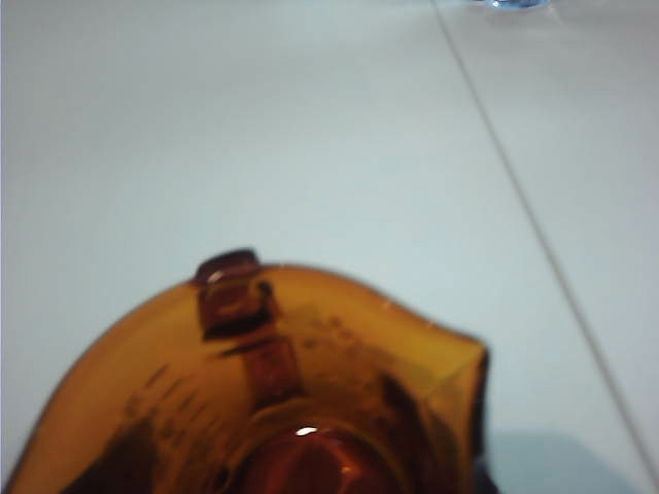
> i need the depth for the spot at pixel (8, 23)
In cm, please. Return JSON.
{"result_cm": 31.5}
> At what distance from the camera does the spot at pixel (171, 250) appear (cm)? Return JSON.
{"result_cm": 16.5}
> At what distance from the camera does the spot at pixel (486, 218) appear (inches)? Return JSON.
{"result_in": 6.3}
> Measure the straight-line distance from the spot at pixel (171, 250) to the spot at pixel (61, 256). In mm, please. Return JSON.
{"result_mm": 41}
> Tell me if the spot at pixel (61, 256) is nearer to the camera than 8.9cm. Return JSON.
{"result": false}
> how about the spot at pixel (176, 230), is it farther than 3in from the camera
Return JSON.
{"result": true}
